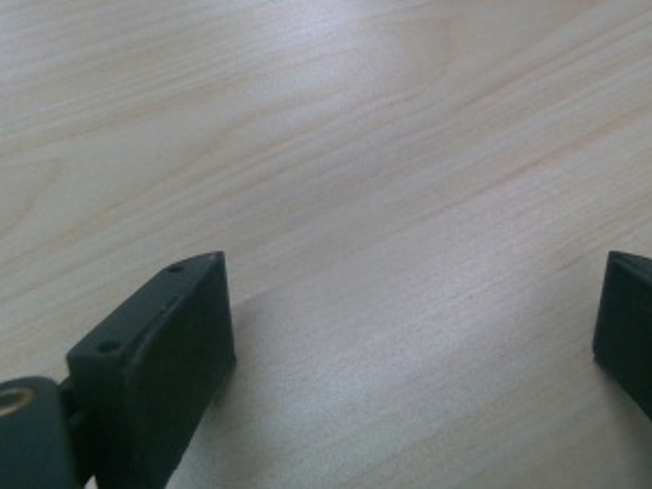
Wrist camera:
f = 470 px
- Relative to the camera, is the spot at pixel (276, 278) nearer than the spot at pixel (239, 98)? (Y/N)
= Y
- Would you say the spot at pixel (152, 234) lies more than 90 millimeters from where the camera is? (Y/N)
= Y
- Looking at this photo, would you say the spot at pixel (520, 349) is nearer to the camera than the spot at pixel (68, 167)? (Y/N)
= Y
